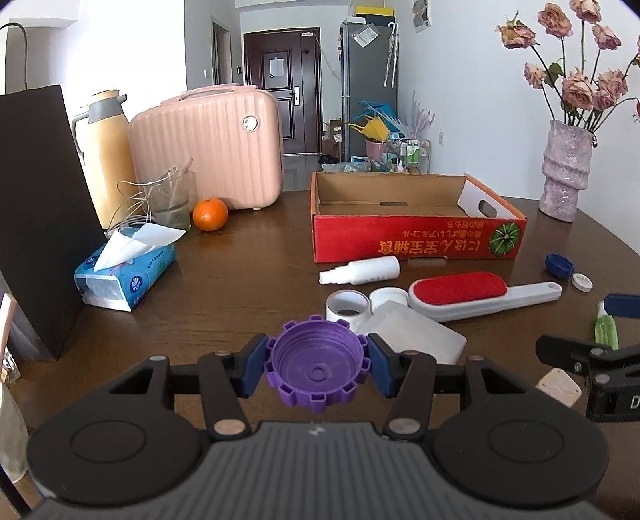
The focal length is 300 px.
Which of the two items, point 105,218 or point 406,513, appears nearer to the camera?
point 406,513

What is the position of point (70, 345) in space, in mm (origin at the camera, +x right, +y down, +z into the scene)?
(-304, 97, 264)

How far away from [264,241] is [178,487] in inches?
17.38

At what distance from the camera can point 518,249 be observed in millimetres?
396

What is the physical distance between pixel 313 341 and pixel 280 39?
492.6 cm

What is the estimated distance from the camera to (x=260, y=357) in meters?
0.126

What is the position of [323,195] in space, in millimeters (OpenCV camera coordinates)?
(11, -141, 580)

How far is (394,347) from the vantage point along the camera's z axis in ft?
0.740

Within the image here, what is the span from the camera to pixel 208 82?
265.9 cm

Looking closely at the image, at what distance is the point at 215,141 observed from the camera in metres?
0.482

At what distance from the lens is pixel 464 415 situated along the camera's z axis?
0.059 meters

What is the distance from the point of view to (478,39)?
1017 mm

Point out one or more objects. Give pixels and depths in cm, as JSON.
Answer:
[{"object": "table", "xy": [240, 272], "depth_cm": 39.4}]

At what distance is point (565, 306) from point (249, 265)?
1.459 ft

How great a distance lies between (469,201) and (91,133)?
0.805 meters

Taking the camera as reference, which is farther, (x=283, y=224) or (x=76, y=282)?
(x=283, y=224)

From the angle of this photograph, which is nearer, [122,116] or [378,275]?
[378,275]

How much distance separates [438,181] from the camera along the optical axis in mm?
561
